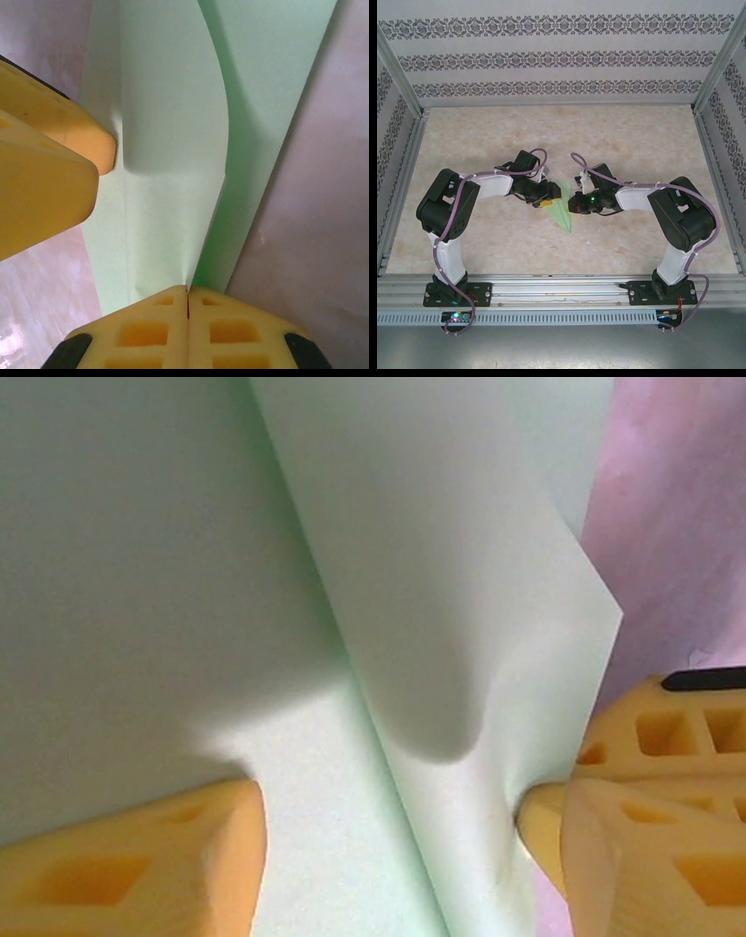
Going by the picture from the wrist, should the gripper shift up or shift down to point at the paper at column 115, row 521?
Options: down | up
up
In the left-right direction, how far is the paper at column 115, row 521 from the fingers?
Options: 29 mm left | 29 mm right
29 mm left
